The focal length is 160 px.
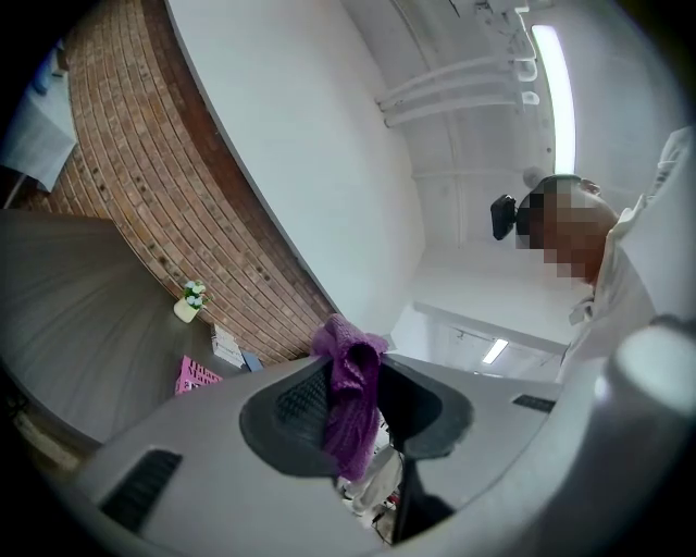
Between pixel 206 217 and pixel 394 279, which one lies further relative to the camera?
pixel 394 279

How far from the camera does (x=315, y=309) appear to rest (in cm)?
127.2

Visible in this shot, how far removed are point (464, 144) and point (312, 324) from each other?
2218 millimetres

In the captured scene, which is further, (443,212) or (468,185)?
(443,212)

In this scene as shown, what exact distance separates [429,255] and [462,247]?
0.49 metres

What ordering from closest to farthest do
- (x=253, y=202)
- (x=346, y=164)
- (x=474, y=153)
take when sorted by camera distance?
(x=253, y=202)
(x=346, y=164)
(x=474, y=153)

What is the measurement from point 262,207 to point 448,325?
3.58 m

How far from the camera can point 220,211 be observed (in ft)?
2.25

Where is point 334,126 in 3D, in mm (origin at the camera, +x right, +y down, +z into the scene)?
(-110, -969, 867)

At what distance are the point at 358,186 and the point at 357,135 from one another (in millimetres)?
402

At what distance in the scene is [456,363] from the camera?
3685 mm

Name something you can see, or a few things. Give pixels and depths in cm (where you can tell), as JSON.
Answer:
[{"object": "purple cloth", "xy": [350, 393], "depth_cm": 8.9}, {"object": "pink book", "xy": [197, 378]}]

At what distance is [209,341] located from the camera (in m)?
0.61

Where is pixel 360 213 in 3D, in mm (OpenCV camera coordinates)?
(73, -458, 1213)

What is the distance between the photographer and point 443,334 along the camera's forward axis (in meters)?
3.26

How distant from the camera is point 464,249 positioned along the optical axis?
6.410ft

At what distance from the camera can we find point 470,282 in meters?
1.62

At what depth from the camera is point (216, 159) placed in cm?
59.8
